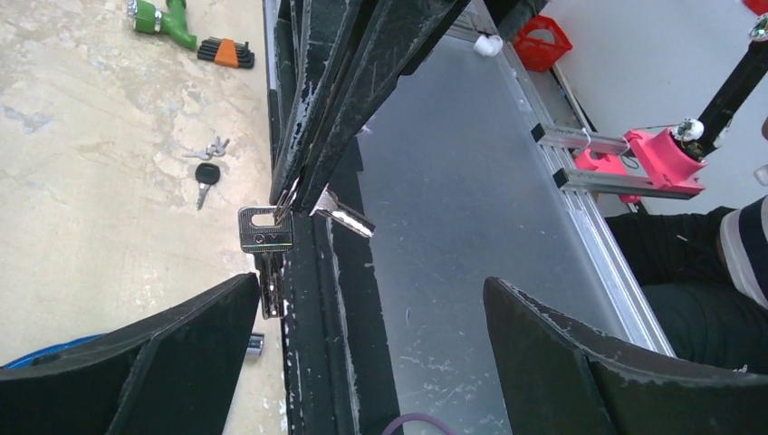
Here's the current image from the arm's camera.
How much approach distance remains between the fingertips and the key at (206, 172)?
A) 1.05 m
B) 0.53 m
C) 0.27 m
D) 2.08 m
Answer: C)
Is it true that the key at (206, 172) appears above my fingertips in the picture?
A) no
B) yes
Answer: B)
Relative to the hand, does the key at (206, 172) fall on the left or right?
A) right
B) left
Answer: B)
